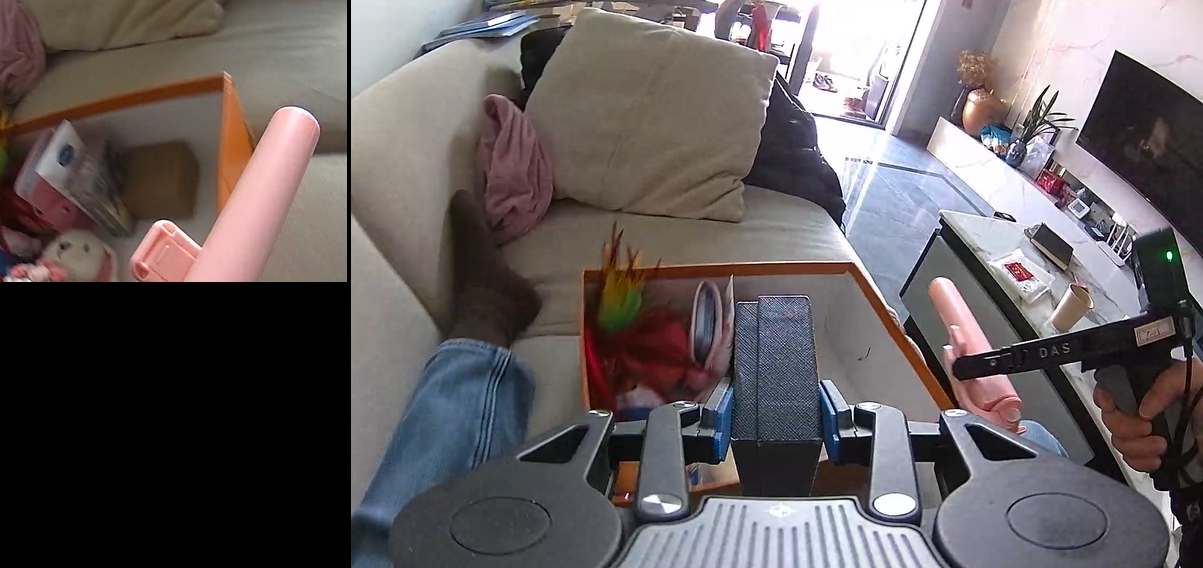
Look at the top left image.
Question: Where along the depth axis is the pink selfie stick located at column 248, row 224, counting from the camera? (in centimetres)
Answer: ~13.5 centimetres.

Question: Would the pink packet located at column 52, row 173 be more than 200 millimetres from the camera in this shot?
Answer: Yes.

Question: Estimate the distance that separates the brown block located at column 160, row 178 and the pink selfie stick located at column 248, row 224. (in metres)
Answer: ~0.211 metres.

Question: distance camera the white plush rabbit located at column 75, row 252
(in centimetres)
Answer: ~32.3 centimetres.

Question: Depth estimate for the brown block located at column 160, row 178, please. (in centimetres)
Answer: ~34.2 centimetres.

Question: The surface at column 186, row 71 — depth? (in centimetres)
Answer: ~49.6 centimetres.

